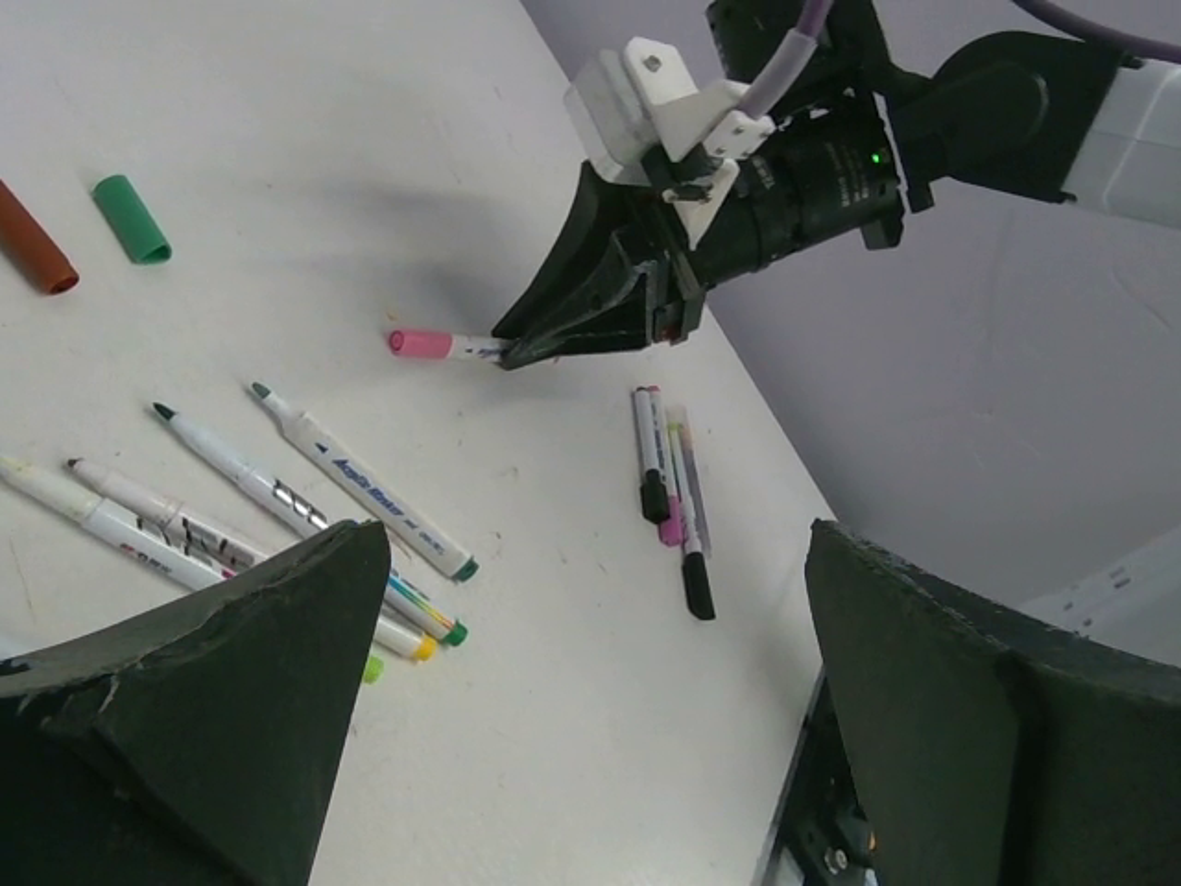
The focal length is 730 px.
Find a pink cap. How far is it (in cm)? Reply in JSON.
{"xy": [408, 342], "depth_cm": 33.7}
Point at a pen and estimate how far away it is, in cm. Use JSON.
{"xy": [301, 429], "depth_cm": 26.6}
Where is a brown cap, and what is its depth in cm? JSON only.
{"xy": [26, 244], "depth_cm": 22.0}
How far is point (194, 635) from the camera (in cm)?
8.6
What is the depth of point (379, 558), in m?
0.147
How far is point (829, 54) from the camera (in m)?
0.311
